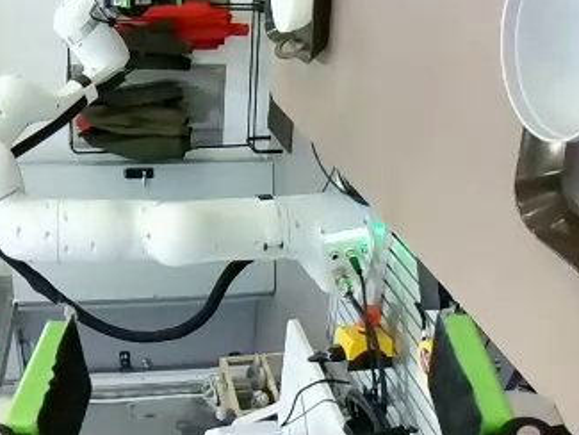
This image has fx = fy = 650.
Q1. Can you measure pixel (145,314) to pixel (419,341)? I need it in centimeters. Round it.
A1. 432 centimeters.

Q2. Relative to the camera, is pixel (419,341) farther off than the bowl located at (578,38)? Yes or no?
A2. Yes.

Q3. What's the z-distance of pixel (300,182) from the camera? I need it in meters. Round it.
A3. 4.55 meters.

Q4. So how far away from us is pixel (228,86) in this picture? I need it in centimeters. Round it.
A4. 465 centimeters.

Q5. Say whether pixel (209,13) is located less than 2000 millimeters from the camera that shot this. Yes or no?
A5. No.

